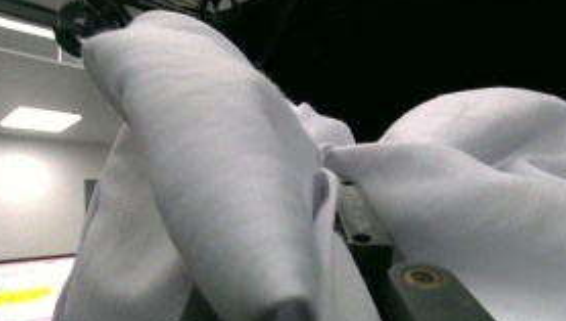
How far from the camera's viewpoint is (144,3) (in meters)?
1.380

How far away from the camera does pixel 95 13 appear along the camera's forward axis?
161.3 cm

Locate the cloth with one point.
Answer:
(221,193)

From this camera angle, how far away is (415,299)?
2.81 inches

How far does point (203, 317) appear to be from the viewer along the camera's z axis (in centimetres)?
6.9

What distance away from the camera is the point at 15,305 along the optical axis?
159.5cm

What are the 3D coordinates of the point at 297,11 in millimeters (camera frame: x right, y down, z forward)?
(44, -489, 1491)

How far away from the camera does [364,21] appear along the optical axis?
4.557ft

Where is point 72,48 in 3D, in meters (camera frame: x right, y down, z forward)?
(-0.816, -0.435, 1.688)

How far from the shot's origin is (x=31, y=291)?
163.9 centimetres

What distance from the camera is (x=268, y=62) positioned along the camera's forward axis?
1.685 meters

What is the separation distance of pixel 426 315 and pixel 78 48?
1892 millimetres
